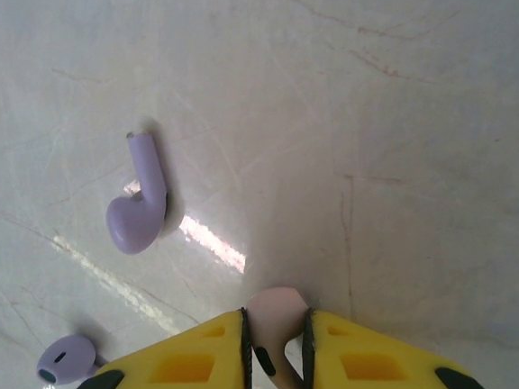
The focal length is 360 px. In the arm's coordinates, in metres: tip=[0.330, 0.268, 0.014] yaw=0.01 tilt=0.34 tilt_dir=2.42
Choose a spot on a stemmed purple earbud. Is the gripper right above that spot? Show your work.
Stemmed purple earbud: pixel (136, 211)
Going straight down, the gripper lands at: (277, 331)
Offset right in the picture ~ -0.036 m
Offset up in the picture ~ 0.031 m
Picture right, in the arm's axes = (cos(yaw), sin(yaw)) = (cos(0.01), sin(0.01)) = (1.000, 0.010)
Picture up, in the arm's axes = (-sin(yaw), cos(yaw)) = (-0.010, 1.000)
Move = offset right * picture right + offset up * picture up = -0.036 * (1.000, 0.010) + 0.031 * (-0.010, 1.000) = (-0.036, 0.031) m
Target = tip + move = (0.330, 0.268) + (-0.036, 0.031) = (0.294, 0.299) m
Length of the move = sqrt((-0.036)**2 + 0.031**2) = 0.048 m
Lined up (within 0.02 m)? 0.048 >= 0.02, so no
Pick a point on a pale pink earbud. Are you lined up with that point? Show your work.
Pale pink earbud: pixel (276, 310)
Going straight down, the gripper lands at: (277, 331)
Offset right in the picture ~ 0.001 m
Offset up in the picture ~ 0.008 m
Picture right, in the arm's axes = (cos(yaw), sin(yaw)) = (cos(0.01), sin(0.01)) = (1.000, 0.010)
Picture up, in the arm's axes = (-sin(yaw), cos(yaw)) = (-0.010, 1.000)
Move = offset right * picture right + offset up * picture up = 0.001 * (1.000, 0.010) + 0.008 * (-0.010, 1.000) = (0.001, 0.008) m
Target = tip + move = (0.330, 0.268) + (0.001, 0.008) = (0.331, 0.276) m
Length of the move = sqrt(0.001**2 + 0.008**2) = 0.008 m
Lined up (within 0.02 m)? 0.008 < 0.02, so yes
